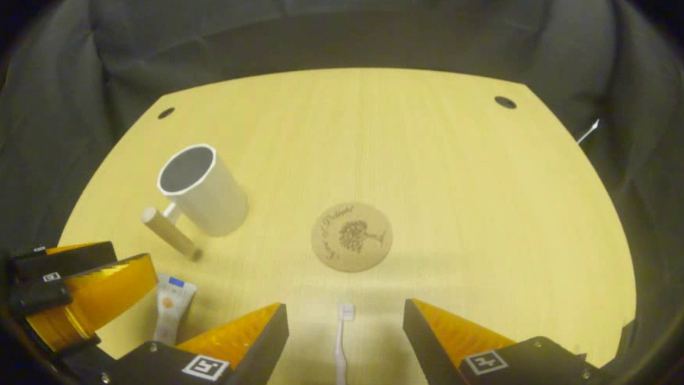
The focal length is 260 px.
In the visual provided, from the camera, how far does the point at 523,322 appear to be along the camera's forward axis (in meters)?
0.171

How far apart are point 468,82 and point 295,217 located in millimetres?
502

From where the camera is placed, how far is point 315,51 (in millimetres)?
526

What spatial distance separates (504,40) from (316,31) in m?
0.482

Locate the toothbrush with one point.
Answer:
(340, 367)

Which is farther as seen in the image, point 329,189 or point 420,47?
point 420,47

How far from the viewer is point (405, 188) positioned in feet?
0.961

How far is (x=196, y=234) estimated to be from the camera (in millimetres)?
270

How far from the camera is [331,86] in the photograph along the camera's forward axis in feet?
1.573

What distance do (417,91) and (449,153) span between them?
197mm

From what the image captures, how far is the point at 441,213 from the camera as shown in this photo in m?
0.265

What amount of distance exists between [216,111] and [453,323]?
557mm

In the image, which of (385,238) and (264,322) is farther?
(385,238)

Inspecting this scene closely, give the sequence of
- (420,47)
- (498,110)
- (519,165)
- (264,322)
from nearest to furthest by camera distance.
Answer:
(264,322)
(519,165)
(498,110)
(420,47)

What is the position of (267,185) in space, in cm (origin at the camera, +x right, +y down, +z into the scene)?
(-9.6, -1.1, 31.2)

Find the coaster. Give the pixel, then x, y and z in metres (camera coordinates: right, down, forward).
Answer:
(351, 236), at (0.010, 0.051, 0.252)

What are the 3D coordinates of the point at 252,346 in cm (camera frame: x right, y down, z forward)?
(-3.9, 7.5, 8.4)

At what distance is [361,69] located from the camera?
0.529 m

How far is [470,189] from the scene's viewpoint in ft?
0.930
